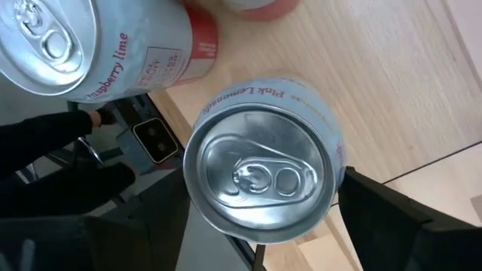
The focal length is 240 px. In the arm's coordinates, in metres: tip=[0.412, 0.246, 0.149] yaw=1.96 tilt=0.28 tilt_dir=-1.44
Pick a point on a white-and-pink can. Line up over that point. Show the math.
White-and-pink can: pixel (260, 177)
Going straight down, the gripper lands at: (266, 177)
Gap right in the picture ≈ 0.000 m
Gap up in the picture ≈ 0.008 m
Picture right, in the arm's axes = (cos(yaw), sin(yaw)) = (cos(1.96), sin(1.96)) = (-0.379, 0.925)
Picture up, in the arm's axes = (-sin(yaw), cos(yaw)) = (-0.925, -0.379)
Move = gap right × picture right + gap up × picture up = 0.000 × (-0.379, 0.925) + 0.008 × (-0.925, -0.379) = (-0.007, -0.003) m
Target = tip + move = (0.412, 0.246) + (-0.007, -0.003) = (0.405, 0.243) m
Distance to move = √((-0.007)² + (-0.003)²) = 0.008 m
Lined up already (within 0.02 m)? 0.008 < 0.02, so yes
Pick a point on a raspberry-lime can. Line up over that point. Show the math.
Raspberry-lime can: pixel (68, 45)
Going straight down, the gripper lands at: (266, 177)
Gap right in the picture ≈ -0.071 m
Gap up in the picture ≈ 0.056 m
Picture right, in the arm's axes = (cos(yaw), sin(yaw)) = (cos(1.96), sin(1.96)) = (-0.379, 0.925)
Picture up, in the arm's axes = (-sin(yaw), cos(yaw)) = (-0.925, -0.379)
Move = gap right × picture right + gap up × picture up = -0.071 × (-0.379, 0.925) + 0.056 × (-0.925, -0.379) = (-0.025, -0.087) m
Target = tip + move = (0.412, 0.246) + (-0.025, -0.087) = (0.387, 0.159) m
Distance to move = √((-0.025)² + (-0.087)²) = 0.091 m
Lined up already (within 0.02 m)? 0.091 ≥ 0.02, so no
